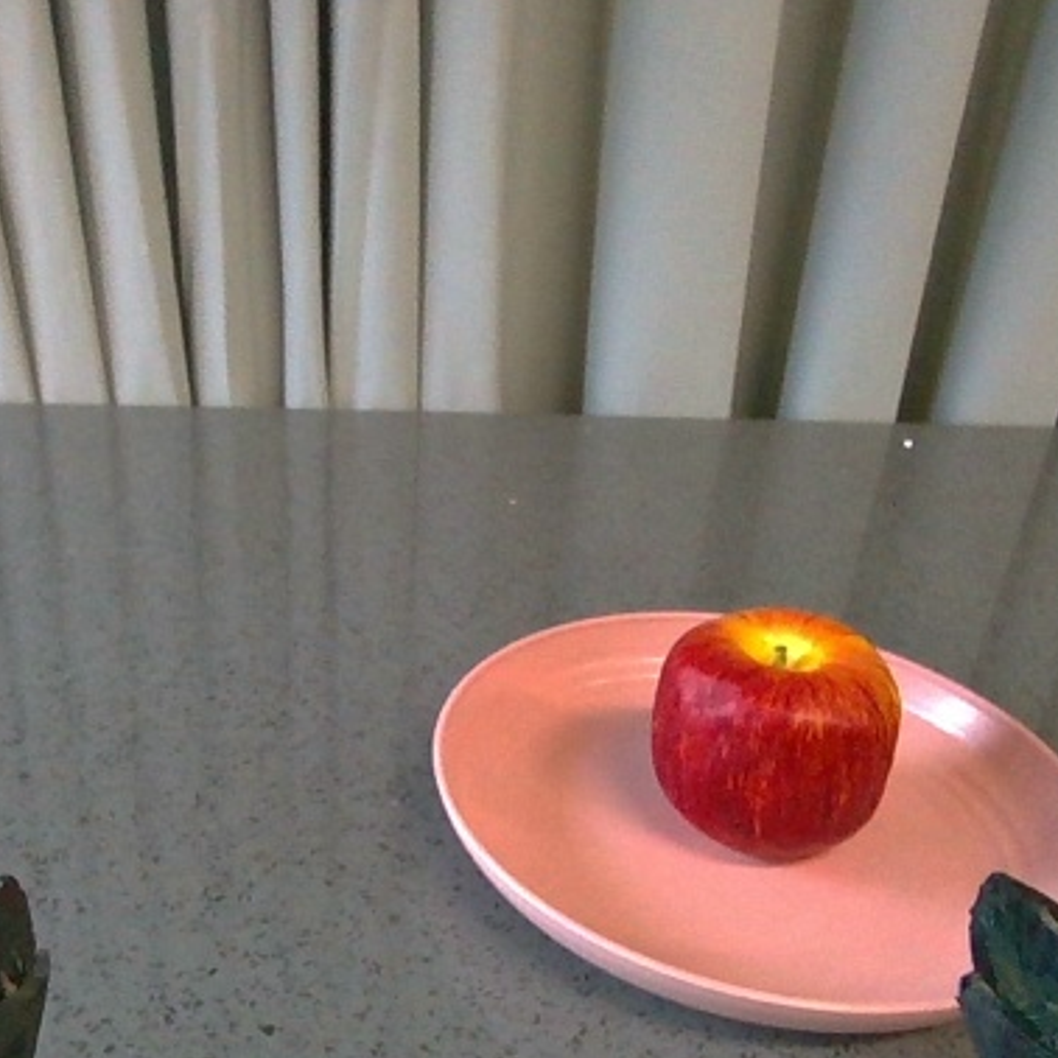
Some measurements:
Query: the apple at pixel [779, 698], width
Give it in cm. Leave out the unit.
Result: 7
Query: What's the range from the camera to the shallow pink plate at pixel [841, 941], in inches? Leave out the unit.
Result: 12
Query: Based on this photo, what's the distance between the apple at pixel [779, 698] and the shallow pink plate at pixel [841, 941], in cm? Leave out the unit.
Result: 7
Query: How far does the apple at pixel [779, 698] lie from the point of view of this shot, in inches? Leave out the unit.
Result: 12
